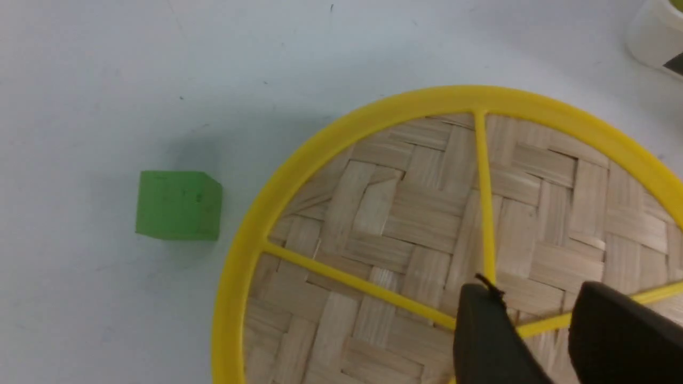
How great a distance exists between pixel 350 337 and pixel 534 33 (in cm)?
24.1

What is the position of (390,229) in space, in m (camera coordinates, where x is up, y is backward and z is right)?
(-0.013, -0.203, 0.020)

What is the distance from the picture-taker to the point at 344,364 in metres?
0.190

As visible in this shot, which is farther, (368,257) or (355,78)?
(355,78)

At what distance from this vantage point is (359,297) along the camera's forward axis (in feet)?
0.643

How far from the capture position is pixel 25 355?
0.958 ft

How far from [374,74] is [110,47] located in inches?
7.27

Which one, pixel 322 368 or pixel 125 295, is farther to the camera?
pixel 125 295

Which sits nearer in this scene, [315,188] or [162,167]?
[315,188]

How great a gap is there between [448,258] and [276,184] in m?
0.083

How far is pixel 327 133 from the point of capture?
224 mm

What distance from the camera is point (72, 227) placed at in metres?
0.308

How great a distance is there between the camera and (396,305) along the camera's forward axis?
19.1 centimetres

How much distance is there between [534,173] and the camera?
0.207 m

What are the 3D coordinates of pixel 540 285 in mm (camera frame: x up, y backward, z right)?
(-34, -188, 76)

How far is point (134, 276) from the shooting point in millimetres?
299

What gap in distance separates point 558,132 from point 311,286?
12.9cm

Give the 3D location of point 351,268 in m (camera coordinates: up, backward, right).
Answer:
(-0.029, -0.201, 0.003)

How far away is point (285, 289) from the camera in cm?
20.6

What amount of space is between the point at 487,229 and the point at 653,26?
0.175 meters

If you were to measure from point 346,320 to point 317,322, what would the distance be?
0.041ft
